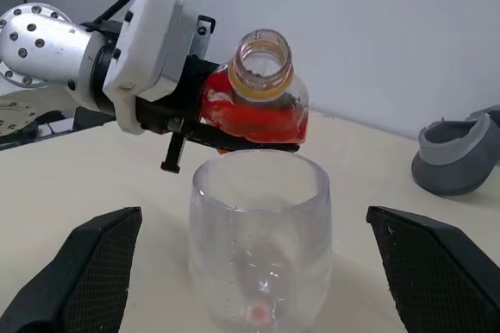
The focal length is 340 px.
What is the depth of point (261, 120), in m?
0.194
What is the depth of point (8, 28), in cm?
22.3
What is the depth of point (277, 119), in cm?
19.3
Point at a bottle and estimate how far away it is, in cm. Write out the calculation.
Pixel: (253, 97)
Edges: (254, 141), (256, 30)
Span in pixels = √((256 − 254)² + (141 − 30)²) = 111 px
Real span ≈ 6.3 cm
Distance from the camera = focal length × real span ÷ span in pixels = 340 × 6.3 ÷ 111 = 19.3 cm
